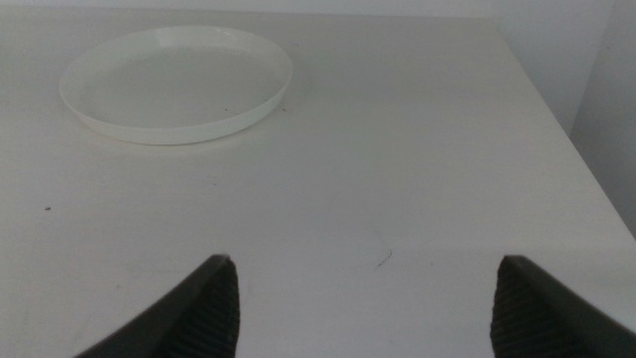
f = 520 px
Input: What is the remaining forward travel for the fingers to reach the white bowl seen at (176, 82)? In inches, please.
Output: Measured along the approach axis, the fingertips are short of the white bowl seen at (176, 82) by 14 in.
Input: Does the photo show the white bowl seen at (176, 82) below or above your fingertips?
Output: In the photo, the white bowl seen at (176, 82) is above the fingertips.
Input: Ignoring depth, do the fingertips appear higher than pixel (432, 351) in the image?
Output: Yes.
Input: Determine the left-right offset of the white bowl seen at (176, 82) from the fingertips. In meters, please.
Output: Compared with the fingertips, the white bowl seen at (176, 82) sits off to the side by 0.16 m left.
